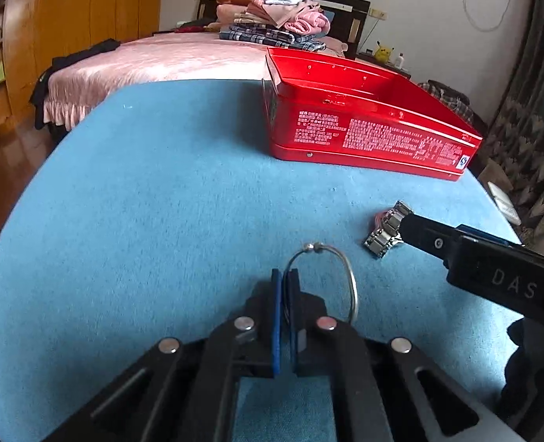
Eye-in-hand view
> Which is closer: the spot at pixel x=127, y=60, the spot at pixel x=395, y=99?
The spot at pixel x=395, y=99
> how much deeper in the frame is the spot at pixel x=348, y=75 than the spot at pixel x=456, y=336
Give it in centimetres. No need to be exact.
23 cm
> What depth does the camera see the spot at pixel x=341, y=224 at? Give it in centimetres. No need to be exact.
16 cm
> What's the straight distance from the spot at pixel x=348, y=75 over to the spot at pixel x=395, y=99? Give it in centimetres. No need to be exact.
9 cm
